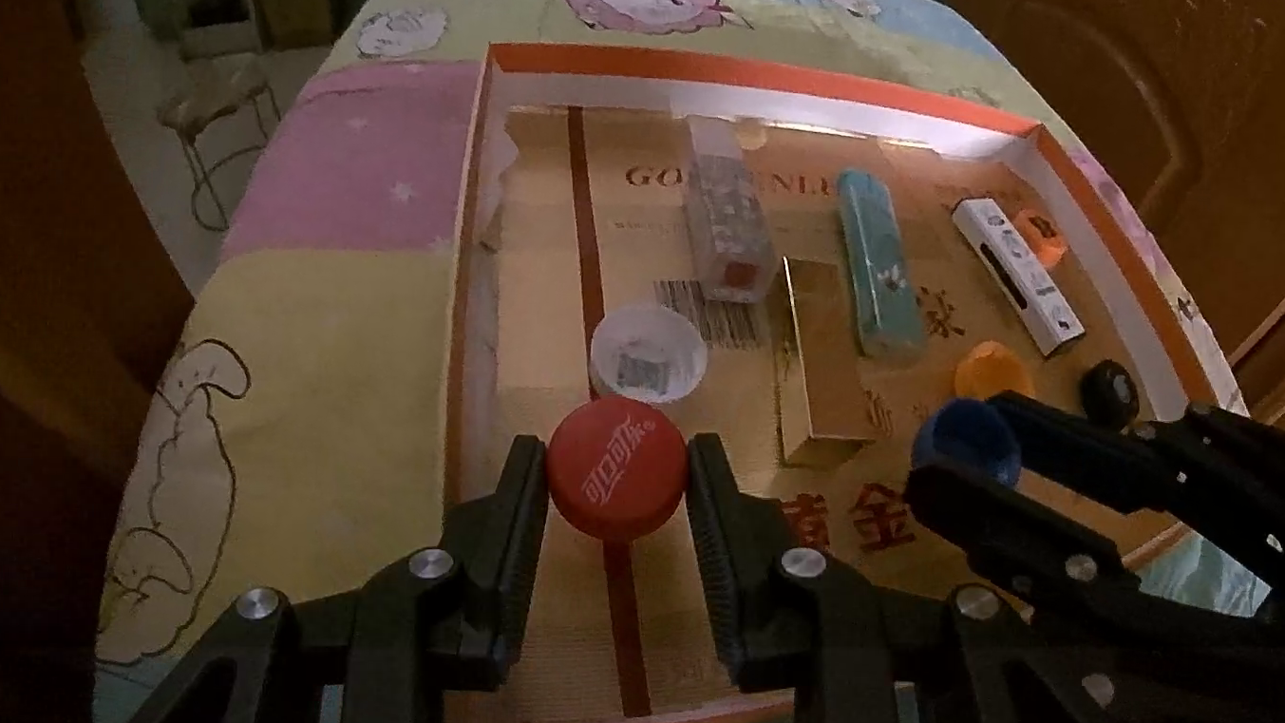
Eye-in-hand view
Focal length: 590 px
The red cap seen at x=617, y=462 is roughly 1.1 in across.
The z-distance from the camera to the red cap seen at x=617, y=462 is 4.5 in.
